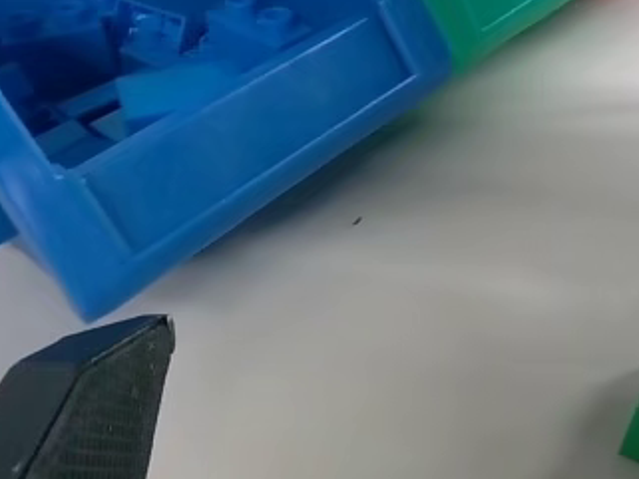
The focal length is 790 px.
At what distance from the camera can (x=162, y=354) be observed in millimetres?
101

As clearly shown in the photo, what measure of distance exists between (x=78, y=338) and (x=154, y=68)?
17.5 centimetres

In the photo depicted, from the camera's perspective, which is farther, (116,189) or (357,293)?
(357,293)

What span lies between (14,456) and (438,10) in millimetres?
182

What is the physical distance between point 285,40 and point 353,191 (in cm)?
4.7

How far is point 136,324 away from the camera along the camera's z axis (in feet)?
0.32

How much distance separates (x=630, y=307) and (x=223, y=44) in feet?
0.45

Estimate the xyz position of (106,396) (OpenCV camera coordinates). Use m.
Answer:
(-0.022, 0.016, 0.081)

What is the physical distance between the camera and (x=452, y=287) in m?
0.20

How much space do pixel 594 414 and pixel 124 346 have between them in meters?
0.12

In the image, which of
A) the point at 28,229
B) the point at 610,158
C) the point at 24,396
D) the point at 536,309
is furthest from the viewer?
the point at 610,158

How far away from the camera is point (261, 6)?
0.810 feet

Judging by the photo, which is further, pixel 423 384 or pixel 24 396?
pixel 423 384

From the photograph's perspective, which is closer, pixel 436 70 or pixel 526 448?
pixel 526 448

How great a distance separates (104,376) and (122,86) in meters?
0.16

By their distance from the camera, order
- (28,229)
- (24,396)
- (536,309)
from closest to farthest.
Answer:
(24,396)
(28,229)
(536,309)

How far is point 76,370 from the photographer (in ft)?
0.25

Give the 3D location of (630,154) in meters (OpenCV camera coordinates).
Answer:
(0.096, -0.027, 0.238)

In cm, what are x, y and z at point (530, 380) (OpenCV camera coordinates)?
(4.9, 3.3, 17.8)

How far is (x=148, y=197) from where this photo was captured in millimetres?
170

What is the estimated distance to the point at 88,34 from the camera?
0.871 feet

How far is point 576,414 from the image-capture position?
6.70 inches

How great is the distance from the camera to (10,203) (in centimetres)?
15.9
